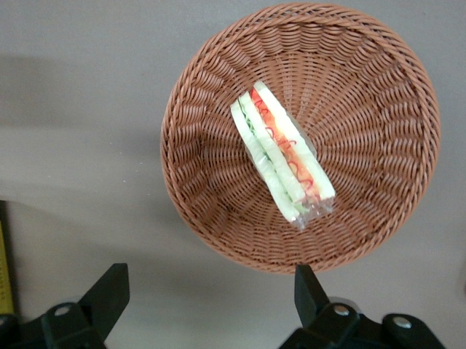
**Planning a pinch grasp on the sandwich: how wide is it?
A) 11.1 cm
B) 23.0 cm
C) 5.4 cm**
C

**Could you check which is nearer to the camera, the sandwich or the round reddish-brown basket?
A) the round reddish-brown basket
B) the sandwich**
B

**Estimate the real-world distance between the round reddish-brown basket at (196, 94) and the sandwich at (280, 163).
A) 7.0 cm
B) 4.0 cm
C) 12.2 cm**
C

